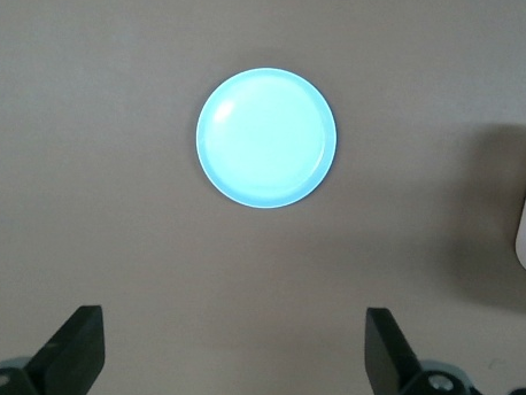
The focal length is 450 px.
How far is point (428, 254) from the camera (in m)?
0.62
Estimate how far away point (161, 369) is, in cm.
63.4
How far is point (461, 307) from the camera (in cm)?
62.5
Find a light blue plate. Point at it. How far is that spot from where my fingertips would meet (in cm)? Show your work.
Where the fingertips would meet: at (234, 332), depth ≈ 16.4 cm
Light blue plate: at (267, 136), depth ≈ 60.2 cm
Ahead = object depth - fingertip depth = 60.2 - 16.4 = 43.8 cm
Right of the fingertips ≈ 1.7 cm
Down from the fingertips ≈ -10.1 cm
Straight-line distance = sqrt(ahead^2 + right^2 + down^2) = sqrt(43.8^2 + 1.7^2 + (-10.1)^2) = 45.0 cm
